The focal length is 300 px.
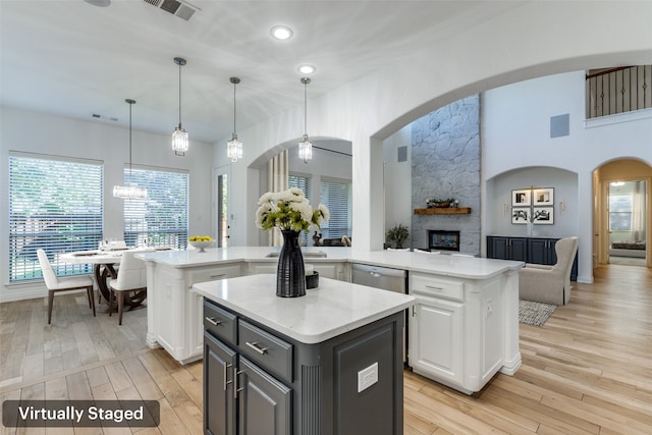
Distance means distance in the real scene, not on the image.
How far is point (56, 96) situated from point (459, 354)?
228 inches

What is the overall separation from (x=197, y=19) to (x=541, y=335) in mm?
4702

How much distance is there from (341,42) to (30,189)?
5481 mm

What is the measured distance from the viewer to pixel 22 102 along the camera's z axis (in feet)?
14.6

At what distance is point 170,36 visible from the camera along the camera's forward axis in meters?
2.72

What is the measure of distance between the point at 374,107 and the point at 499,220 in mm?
6039

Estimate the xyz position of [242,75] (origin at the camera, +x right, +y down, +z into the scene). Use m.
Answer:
(-0.96, -1.65, 3.50)

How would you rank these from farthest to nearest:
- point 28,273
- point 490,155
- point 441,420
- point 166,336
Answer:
1. point 490,155
2. point 28,273
3. point 166,336
4. point 441,420

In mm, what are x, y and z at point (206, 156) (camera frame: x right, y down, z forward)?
(-2692, -1375, 6781)

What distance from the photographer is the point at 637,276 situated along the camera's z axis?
6648 mm

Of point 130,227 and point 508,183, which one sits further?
point 508,183

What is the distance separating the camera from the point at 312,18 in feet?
8.21

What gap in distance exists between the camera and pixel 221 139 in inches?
252

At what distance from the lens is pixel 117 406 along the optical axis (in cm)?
216

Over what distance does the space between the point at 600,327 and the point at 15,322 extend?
7229mm

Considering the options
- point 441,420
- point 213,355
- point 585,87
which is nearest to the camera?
point 213,355

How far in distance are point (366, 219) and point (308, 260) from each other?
3.07 feet

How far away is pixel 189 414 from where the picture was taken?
6.85 ft

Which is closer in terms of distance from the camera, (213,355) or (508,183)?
(213,355)

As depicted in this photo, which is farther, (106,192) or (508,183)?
(508,183)

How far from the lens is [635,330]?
11.6ft

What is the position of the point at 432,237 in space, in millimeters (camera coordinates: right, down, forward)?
(3015, 577, 8539)

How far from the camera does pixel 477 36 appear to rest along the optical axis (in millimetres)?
2613
